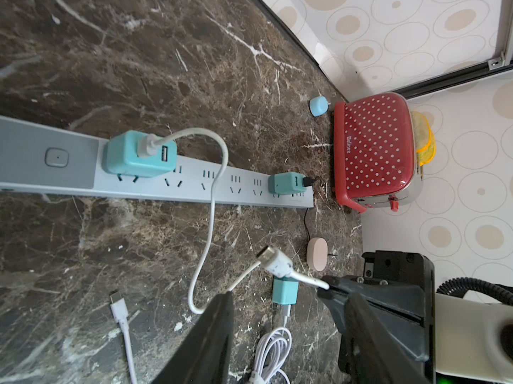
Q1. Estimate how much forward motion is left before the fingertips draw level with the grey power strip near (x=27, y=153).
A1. Roughly 8.7 centimeters.

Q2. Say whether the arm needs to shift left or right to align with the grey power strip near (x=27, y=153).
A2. Going by the photo, left.

